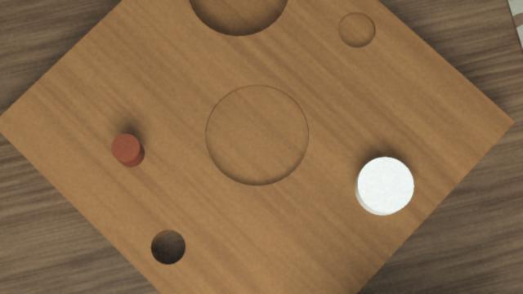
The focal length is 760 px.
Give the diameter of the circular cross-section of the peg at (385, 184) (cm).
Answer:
About 2.7 centimetres.
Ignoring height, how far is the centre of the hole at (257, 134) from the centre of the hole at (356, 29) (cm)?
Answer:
About 7.5 centimetres.
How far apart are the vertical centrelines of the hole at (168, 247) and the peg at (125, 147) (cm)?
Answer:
About 5.0 centimetres.
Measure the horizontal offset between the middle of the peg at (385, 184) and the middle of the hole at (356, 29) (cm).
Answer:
About 8.2 centimetres.
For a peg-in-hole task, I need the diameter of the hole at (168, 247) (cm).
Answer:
About 1.7 centimetres.
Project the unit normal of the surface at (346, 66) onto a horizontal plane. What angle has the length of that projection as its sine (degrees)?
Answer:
About 0°.
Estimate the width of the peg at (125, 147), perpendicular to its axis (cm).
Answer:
About 1.4 centimetres.
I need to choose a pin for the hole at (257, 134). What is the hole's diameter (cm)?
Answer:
About 5.2 centimetres.
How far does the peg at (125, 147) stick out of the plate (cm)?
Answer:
About 1.6 centimetres.
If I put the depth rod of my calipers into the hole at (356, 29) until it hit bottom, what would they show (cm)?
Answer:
About 0.4 centimetres.
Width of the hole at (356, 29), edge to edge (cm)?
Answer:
About 1.9 centimetres.
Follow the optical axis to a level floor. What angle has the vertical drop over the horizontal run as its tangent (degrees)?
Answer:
About 79°.
